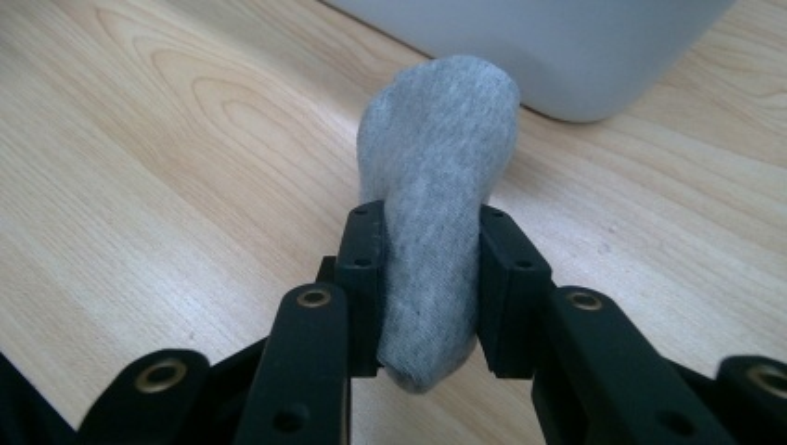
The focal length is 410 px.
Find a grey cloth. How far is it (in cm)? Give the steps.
Pixel: (438, 123)
Edge pixels: (389, 372), (452, 57)
Size in the image = sqrt((452 - 389)**2 + (372 - 57)**2) = 321 px
True size ~ 7.2 cm
Distance from the camera = focal length * true size / size in the image = 410 * 7.2 / 321 = 9.2 cm
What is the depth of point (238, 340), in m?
0.160
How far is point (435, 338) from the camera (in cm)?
7.7
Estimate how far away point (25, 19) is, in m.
0.214
